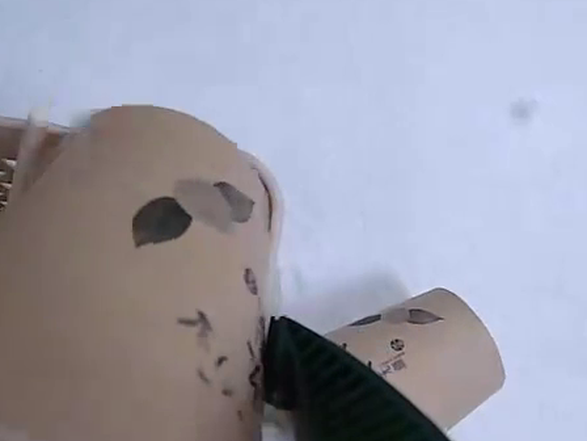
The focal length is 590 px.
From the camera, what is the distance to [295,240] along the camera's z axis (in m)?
0.306

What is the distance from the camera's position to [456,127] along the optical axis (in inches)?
12.56

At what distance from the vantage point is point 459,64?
326 millimetres

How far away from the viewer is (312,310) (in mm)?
299

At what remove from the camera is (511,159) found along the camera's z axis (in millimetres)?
316

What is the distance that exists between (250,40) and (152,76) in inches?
2.27

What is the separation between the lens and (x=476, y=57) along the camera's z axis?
12.88 inches

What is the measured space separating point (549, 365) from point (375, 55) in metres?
0.185

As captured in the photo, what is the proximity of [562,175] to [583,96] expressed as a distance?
0.046 metres

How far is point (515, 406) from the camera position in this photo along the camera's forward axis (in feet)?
0.954

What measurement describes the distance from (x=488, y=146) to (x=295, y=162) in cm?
10.3

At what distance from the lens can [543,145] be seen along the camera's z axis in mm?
317

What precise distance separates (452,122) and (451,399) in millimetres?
161

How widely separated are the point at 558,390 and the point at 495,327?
42mm

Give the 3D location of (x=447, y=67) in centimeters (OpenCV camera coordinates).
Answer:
(8.4, -8.3, 32.6)

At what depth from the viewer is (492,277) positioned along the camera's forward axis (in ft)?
0.995

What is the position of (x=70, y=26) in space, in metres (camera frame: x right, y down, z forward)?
(-0.124, -0.107, 0.330)

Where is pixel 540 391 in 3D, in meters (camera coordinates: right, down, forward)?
(0.122, 0.085, 0.292)
